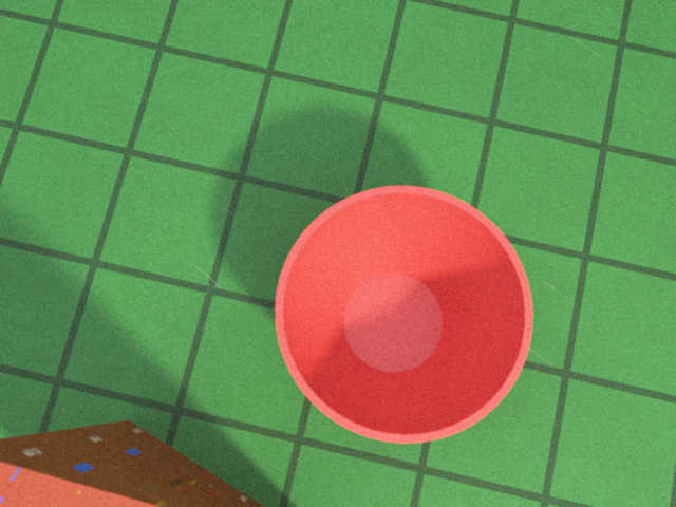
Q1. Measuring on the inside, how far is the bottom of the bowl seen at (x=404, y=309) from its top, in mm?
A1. about 50 mm

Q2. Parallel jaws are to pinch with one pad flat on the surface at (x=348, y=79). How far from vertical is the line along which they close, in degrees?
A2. about 0 deg

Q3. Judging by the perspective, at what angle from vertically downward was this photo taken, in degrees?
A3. about 11 deg

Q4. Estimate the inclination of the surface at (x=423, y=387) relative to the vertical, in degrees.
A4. about 35 deg

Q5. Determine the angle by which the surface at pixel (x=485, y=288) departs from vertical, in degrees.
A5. about 28 deg

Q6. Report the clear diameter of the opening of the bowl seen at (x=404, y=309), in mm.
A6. about 97 mm

